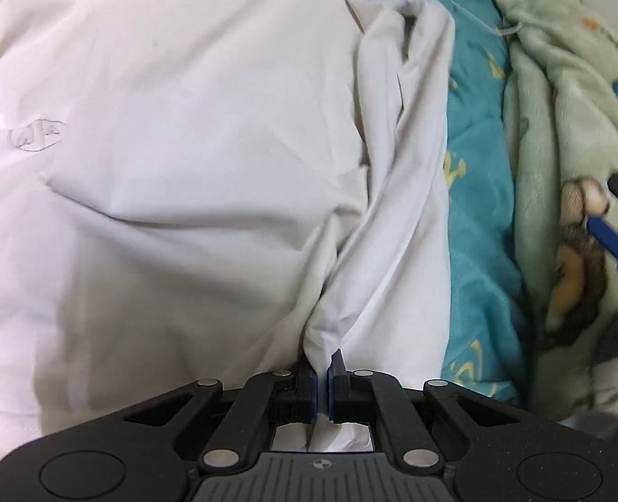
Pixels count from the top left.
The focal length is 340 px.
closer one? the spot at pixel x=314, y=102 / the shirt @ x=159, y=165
the shirt @ x=159, y=165
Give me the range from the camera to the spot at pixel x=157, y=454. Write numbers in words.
six centimetres
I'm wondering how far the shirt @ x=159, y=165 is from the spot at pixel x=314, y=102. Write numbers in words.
nine centimetres
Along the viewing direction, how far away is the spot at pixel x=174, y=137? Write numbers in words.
thirteen centimetres
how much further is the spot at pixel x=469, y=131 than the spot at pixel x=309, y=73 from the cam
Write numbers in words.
ten centimetres
